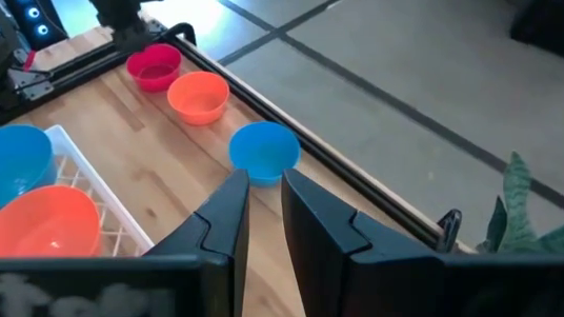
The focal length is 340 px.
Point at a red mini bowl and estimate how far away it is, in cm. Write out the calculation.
Pixel: (154, 63)
Edges: (134, 79), (181, 56)
Size in the image = √((181 - 134)² + (79 - 56)²) = 52 px
Physical size ≈ 11.6 cm
Depth = focal length · physical size / size in the image = 340 · 11.6 / 52 = 75.8 cm
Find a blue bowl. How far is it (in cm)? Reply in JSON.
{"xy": [2, 165], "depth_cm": 43.0}
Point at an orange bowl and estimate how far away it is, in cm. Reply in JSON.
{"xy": [46, 224], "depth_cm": 37.7}
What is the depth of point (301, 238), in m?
0.09
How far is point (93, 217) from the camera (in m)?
0.36
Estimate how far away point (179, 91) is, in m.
0.69
